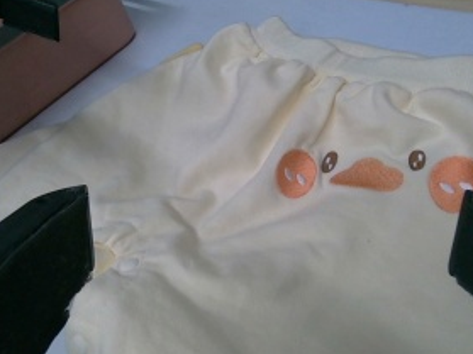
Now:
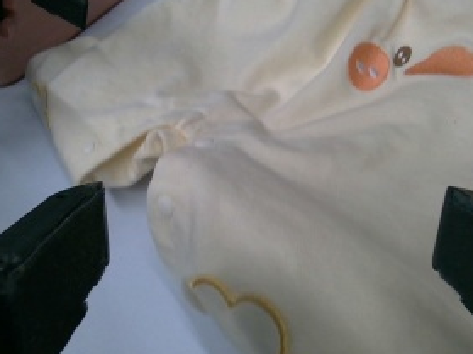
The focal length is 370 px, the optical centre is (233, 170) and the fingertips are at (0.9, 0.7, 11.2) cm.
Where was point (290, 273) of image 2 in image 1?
out of view
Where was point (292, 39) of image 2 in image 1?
[227, 143]
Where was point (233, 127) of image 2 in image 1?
[160, 245]
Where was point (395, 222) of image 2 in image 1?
out of view
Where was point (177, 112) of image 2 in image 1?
[110, 224]
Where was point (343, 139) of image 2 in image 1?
[264, 258]
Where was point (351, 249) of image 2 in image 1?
out of view
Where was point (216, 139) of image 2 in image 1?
[141, 261]
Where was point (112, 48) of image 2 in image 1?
[61, 143]
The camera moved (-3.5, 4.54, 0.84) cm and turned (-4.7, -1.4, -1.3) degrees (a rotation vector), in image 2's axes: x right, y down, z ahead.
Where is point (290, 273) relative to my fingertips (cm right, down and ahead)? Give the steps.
In image 1: out of view, so can't triangulate
Depth ≈ 12.5 cm
Right of the camera = (x - centre x) * depth / focal length = (290 - 233) * 12.5 / 370 = 1.9 cm
Down from the camera = (y - centre y) * depth / focal length = (273 - 170) * 12.5 / 370 = 3.5 cm
Offset = (right, down, depth) - fingertips = (1.9, 3.5, 12.5) - (0.9, 0.7, 11.2) = (1.0, 2.8, 1.3) cm
Between the fingers? no
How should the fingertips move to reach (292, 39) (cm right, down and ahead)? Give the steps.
In image 1: (227, 143)
Lens distortion: small
Without the rotation = (227, 143) rotated by (4.7, 1.4, 1.3) degrees = (237, 112)
Parallax in y = 112 - 39 = 73 px
Pixels from centre = 112 - 170 = -58 px
Depth = (focal length * move down - pixels from centre * move ahead) / parallax = (370 * 4.54 - (-58) * 0.84) / 73 = (1679.8 - (-48.72)) / 73 = 1728.52 / 73 = 23.7 cm
Right of the camera = (x - centre x) * depth / focal length = (292 - 233) * 23.7 / 370 = 3.8 cm
Down from the camera = (y - centre y) * depth / focal length = (39 - 170) * 23.7 / 370 = -8.4 cm
Offset = (right, down, depth) - fingertips = (3.8, -8.4, 23.7) - (0.9, 0.7, 11.2) = (2.9, -9.1, 12.5) cm
Between the fingers? no
